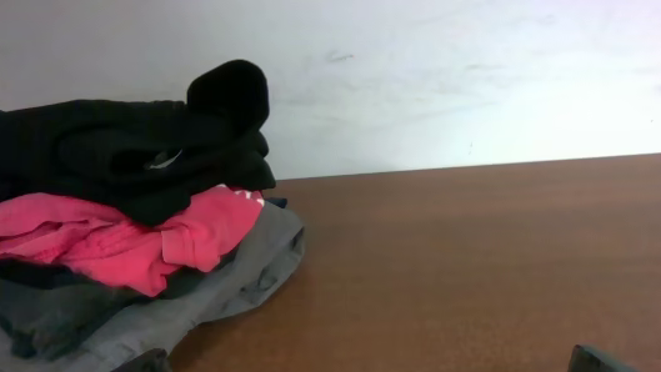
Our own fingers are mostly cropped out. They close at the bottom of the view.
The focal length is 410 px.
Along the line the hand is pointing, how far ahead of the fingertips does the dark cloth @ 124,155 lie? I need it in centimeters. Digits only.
22.6
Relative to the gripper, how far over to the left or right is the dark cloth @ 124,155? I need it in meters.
left: 0.188
